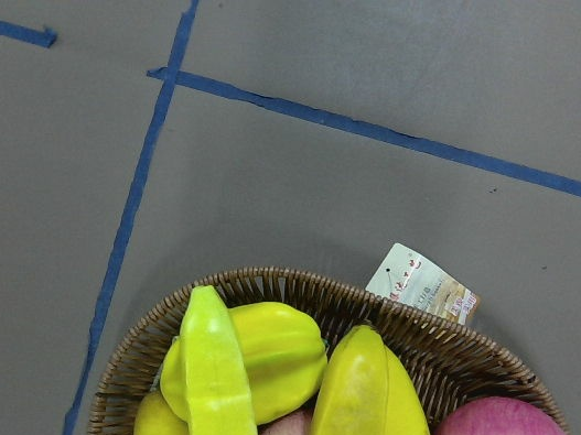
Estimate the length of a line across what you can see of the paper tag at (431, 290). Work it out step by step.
True size ≈ 7.3 cm
Opposite edges: (380, 265), (474, 312)
Size in the image = sqrt((474 - 380)^2 + (312 - 265)^2) = 105 px
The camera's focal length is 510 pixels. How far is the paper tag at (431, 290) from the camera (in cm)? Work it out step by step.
Distance = focal length * true size / size in the image = 510 * 7.3 / 105 = 35.5 cm
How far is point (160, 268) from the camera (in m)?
0.36
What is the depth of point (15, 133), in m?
0.37
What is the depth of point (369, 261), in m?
0.36
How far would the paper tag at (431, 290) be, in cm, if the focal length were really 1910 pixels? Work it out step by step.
Distance = focal length * true size / size in the image = 1910 * 7.3 / 105 = 132.8 cm
